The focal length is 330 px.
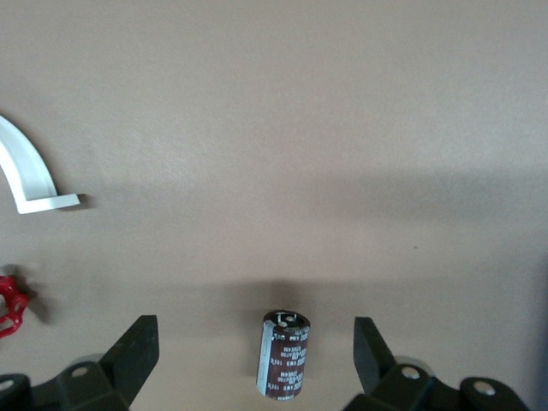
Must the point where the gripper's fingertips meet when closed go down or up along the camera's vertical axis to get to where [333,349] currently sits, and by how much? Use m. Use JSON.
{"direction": "down", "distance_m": 0.035}

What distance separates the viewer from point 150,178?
0.224 m

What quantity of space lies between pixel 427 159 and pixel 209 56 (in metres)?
0.155

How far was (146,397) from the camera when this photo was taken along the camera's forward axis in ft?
0.796

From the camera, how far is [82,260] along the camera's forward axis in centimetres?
23.4

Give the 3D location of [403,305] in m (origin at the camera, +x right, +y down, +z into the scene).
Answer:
(0.085, 0.065, 0.222)

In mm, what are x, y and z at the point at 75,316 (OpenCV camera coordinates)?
(-146, 78, 239)

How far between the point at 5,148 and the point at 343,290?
23.6 centimetres

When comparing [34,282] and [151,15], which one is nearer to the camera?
[151,15]

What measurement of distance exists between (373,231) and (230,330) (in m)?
0.120

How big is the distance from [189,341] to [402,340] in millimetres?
148

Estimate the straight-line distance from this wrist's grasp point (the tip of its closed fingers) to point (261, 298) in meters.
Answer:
0.064

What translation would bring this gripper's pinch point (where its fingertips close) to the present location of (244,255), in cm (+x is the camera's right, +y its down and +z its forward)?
(-1.2, -3.1, 6.2)

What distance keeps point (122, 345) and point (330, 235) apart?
140 millimetres

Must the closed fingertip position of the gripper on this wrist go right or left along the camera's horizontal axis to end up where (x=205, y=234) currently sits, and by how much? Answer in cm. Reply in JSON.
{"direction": "left", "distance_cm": 3.8}

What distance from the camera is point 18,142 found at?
0.217 meters

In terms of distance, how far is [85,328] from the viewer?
240 millimetres

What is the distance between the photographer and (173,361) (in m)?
0.238

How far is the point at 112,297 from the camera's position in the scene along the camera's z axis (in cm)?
23.5

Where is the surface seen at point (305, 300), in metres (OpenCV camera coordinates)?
(0.019, 0.063, 0.226)

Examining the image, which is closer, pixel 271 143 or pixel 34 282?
pixel 271 143

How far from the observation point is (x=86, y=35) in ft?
0.712

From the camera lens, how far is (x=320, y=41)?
0.682 feet

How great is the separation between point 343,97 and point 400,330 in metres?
0.160
